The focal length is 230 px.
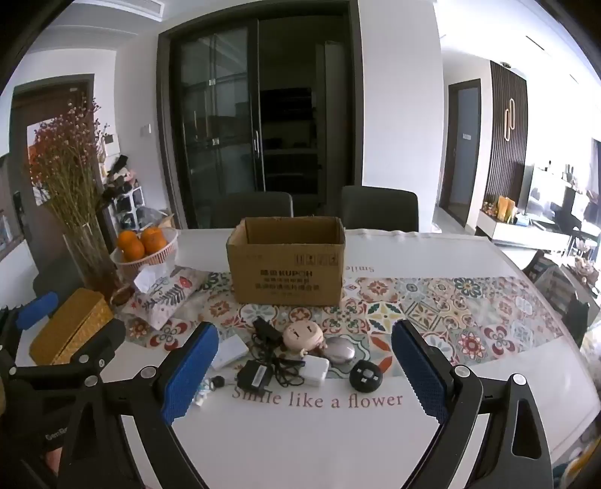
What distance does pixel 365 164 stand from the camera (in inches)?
57.42

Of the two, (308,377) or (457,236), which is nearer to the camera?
(308,377)

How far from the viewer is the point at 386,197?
0.95 metres

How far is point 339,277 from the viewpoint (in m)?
0.45

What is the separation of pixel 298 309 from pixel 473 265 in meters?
0.58

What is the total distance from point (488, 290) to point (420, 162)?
4.021 feet

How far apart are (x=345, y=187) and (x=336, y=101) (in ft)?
3.19

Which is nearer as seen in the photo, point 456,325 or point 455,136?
point 456,325

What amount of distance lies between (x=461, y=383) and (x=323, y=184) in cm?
185.8

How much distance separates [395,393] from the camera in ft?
1.02

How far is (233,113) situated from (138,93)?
3.165 ft

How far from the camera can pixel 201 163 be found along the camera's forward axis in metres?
1.65

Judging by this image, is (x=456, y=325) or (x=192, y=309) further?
(x=192, y=309)

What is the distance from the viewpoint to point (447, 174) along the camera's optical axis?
3.14 m

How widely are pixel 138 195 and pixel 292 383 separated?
208.4 cm

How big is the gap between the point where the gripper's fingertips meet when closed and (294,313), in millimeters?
366

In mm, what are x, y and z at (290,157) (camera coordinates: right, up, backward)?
(-114, 845, -1808)

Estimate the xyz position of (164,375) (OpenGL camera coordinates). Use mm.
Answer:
(-53, -45, -69)

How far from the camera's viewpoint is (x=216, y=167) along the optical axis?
5.460ft

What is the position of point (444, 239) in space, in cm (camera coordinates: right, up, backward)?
(53.5, 7.6, -76.6)

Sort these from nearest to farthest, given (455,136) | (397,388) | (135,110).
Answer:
(397,388), (135,110), (455,136)

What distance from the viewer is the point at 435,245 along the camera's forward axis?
2.394 ft

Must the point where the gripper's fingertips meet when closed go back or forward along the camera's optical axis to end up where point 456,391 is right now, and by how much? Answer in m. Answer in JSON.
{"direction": "back", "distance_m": 0.068}

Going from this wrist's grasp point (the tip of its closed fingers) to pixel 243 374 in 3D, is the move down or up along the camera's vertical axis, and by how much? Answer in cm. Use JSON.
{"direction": "down", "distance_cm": 14.7}

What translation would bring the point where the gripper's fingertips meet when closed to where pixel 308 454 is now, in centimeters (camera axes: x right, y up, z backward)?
(0.6, -23.4, -10.6)

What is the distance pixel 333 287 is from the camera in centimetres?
46.2

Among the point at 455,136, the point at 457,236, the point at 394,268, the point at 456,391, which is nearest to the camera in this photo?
the point at 456,391
